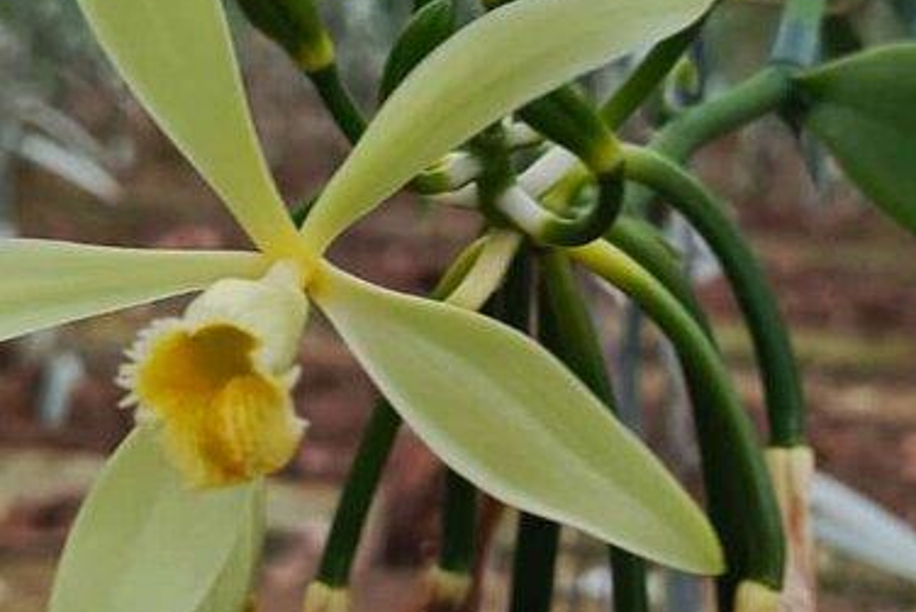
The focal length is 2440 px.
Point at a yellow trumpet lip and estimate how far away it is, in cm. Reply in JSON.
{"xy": [222, 381], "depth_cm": 28.2}
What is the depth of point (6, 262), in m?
0.275
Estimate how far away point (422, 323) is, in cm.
27.6
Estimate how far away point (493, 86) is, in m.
0.263
